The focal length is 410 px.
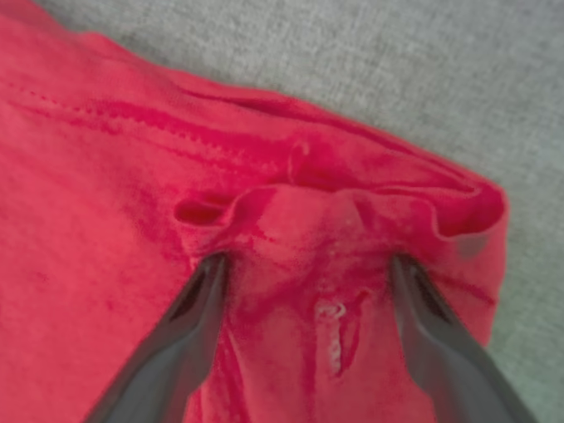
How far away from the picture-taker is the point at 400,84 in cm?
9.5

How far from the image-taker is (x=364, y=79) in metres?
0.096

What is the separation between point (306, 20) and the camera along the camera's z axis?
97mm

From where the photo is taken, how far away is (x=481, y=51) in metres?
0.091

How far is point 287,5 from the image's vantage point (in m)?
0.098

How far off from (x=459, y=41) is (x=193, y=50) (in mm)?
63

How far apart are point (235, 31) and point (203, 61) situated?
0.010 metres

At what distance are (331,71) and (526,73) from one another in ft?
0.144

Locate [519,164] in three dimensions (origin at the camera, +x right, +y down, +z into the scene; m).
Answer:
(0.056, -0.011, 0.092)

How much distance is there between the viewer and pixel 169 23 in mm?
103

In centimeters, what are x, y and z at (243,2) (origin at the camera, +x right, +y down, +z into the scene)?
(-0.9, -4.9, 9.9)

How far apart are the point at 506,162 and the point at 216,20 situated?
0.077 meters

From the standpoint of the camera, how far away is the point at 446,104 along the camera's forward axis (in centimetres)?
9.4

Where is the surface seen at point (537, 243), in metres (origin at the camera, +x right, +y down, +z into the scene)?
(0.061, 0.008, 0.093)

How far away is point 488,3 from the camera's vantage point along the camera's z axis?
9.0cm

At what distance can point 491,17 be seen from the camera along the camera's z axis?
0.295 feet

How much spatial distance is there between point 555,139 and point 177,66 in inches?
3.62
